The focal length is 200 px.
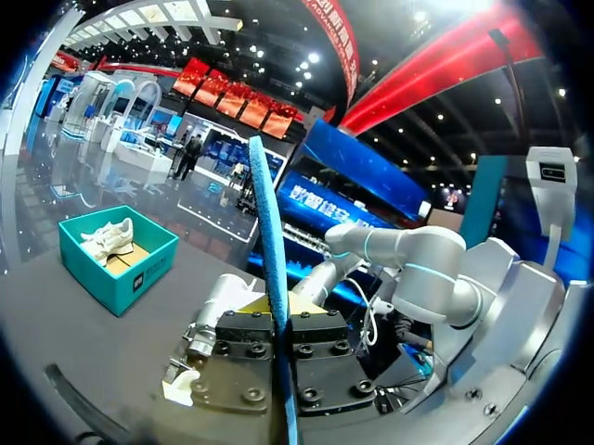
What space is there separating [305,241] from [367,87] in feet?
16.77

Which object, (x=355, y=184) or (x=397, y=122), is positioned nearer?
(x=355, y=184)

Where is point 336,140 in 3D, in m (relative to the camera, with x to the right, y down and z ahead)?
(0.539, -0.951, 2.113)

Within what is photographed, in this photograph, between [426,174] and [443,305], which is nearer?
[443,305]

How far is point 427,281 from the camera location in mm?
274

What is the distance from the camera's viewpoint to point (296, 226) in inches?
98.05

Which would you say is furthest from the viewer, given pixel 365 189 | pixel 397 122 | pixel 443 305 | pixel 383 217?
pixel 397 122

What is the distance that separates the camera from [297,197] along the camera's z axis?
7.557ft

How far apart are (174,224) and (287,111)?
542.9cm

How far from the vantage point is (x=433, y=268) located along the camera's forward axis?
0.27 metres

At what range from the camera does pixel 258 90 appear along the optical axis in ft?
19.76

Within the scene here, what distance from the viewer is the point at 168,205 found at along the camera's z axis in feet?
11.65

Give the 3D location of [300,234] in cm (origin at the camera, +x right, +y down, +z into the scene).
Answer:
(12.5, 15.3, 246.4)

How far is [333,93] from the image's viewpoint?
4914mm

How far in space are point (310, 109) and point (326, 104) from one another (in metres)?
0.72

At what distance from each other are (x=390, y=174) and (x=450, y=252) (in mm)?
2279

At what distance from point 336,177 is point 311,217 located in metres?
0.59

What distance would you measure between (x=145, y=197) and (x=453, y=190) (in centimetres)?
952.7

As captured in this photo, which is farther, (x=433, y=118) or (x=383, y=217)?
(x=433, y=118)

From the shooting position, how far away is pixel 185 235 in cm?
301.5

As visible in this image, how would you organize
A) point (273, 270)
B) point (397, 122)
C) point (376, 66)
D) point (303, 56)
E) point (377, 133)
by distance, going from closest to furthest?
point (273, 270) → point (376, 66) → point (303, 56) → point (397, 122) → point (377, 133)

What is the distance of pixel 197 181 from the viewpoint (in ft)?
18.98

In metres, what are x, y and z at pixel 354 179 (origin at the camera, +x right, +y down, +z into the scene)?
(0.754, -0.503, 2.204)
